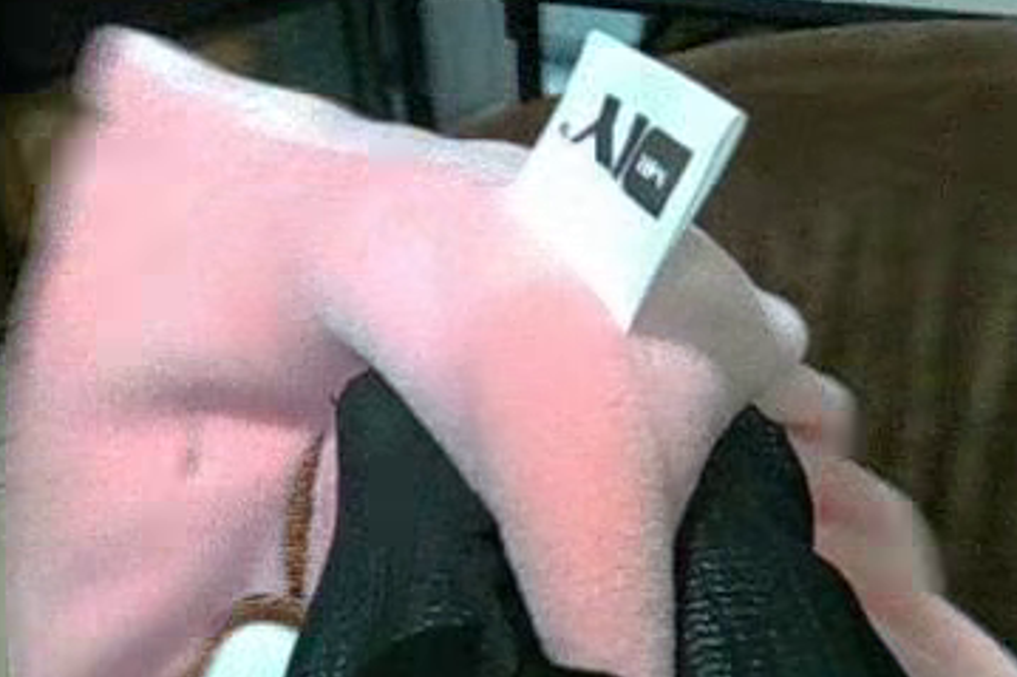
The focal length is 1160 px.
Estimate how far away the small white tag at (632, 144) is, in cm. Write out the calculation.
True span ~ 1.3 cm
Edge pixels: (566, 261), (674, 71)
Span in pixels = sqrt((674 - 566)**2 + (261 - 71)**2) = 219 px
Depth = focal length * true span / span in pixels = 1160 * 1.3 / 219 = 6.9 cm
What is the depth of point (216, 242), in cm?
11.8
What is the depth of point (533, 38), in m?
1.10
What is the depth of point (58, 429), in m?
0.12
